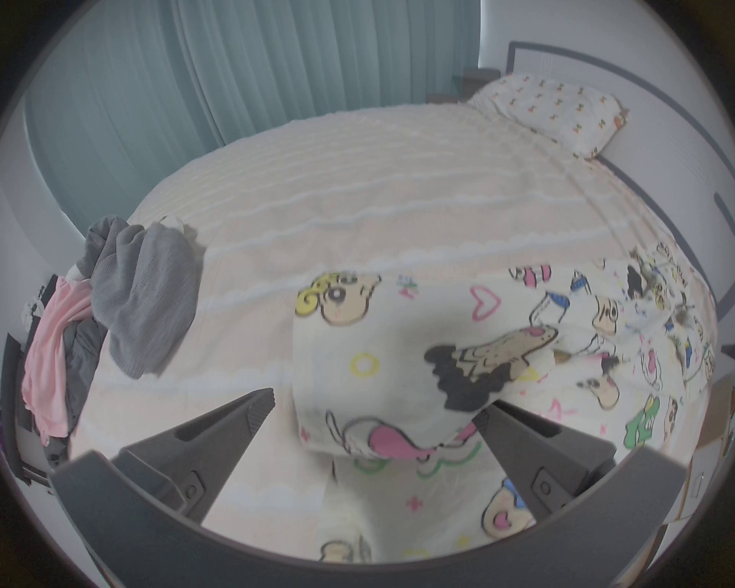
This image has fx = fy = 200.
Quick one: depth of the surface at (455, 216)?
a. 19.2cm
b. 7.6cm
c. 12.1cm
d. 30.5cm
a. 19.2cm
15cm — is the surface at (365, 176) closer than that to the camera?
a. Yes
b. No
b. No
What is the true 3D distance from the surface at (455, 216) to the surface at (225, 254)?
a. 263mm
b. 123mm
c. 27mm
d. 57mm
a. 263mm
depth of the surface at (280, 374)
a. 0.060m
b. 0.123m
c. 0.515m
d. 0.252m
b. 0.123m
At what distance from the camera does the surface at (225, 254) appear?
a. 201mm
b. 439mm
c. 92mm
a. 201mm
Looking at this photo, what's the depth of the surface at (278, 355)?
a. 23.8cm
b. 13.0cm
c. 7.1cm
b. 13.0cm
